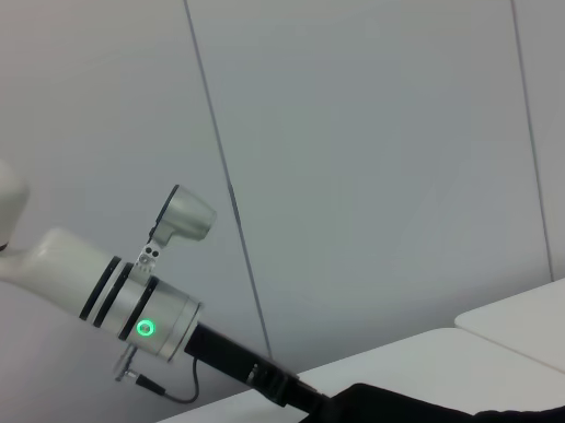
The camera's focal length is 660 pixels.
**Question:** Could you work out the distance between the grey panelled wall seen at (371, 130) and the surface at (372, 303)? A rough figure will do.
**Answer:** About 22cm.

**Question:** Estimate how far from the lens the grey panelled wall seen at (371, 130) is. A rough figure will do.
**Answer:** About 80cm.

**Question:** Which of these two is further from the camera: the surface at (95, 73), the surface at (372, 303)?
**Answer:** The surface at (372, 303).

